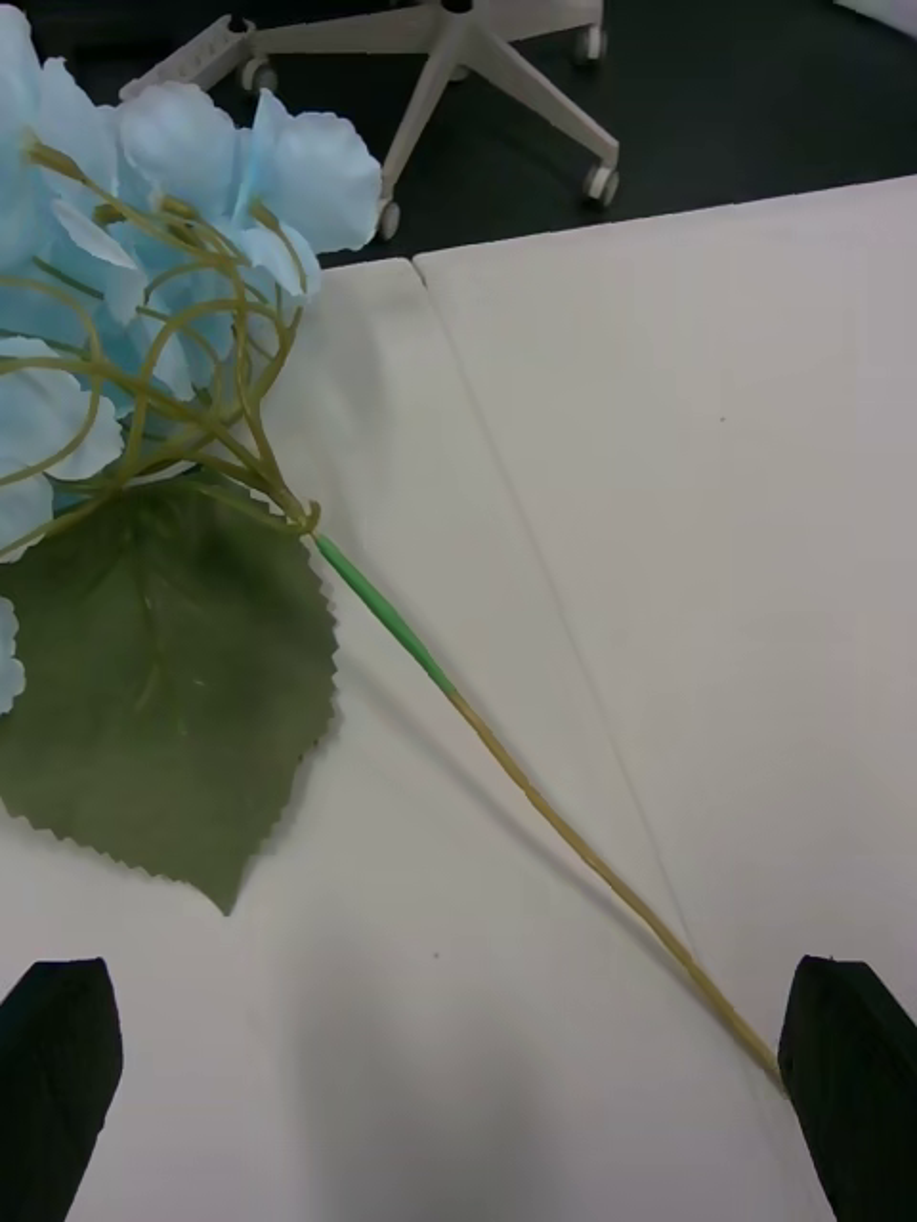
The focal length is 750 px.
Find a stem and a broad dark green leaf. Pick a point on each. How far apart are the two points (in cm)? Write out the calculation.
Stem: pixel (333, 554), depth ≈ 16.8 cm
Broad dark green leaf: pixel (172, 680), depth ≈ 17.0 cm
Difference across the image ≈ 4.7 cm
Depth difference = 17.0 − 16.8 = 0.2 cm
Total distance = √(difference across the image² + depth difference²) = √(4.7² + 0.2²) = 4.7 cm
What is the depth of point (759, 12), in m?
1.56
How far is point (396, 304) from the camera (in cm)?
22.9
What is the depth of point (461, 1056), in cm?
15.1
